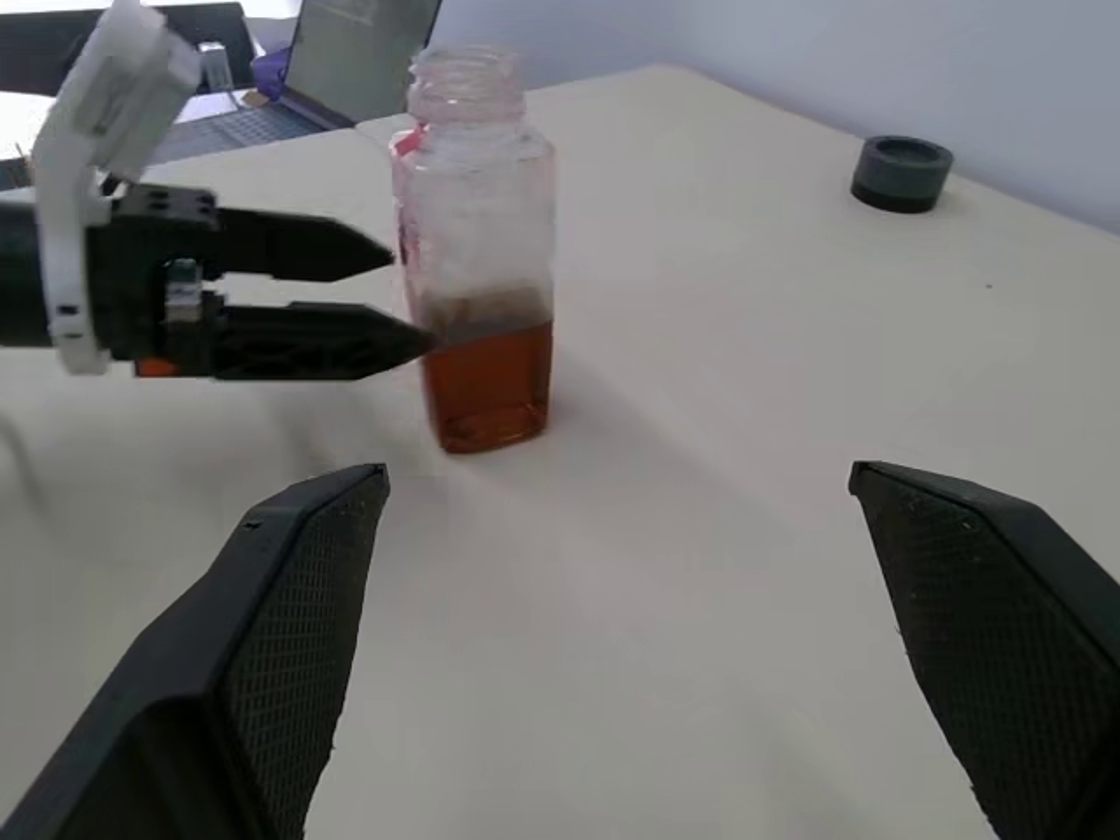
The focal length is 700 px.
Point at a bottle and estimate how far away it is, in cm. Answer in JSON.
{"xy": [473, 167], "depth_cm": 23.4}
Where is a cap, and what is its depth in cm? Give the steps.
Pixel: (900, 170)
Endpoints: (859, 160), (942, 188)
Size in the image = √((942 − 859)² + (188 − 160)²) = 88 px
Real size ≈ 6.2 cm
Depth = focal length × real size ÷ size in the image = 700 × 6.2 ÷ 88 = 49.3 cm
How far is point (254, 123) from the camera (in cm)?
95.9
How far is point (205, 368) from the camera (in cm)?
23.7
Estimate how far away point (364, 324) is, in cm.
25.1
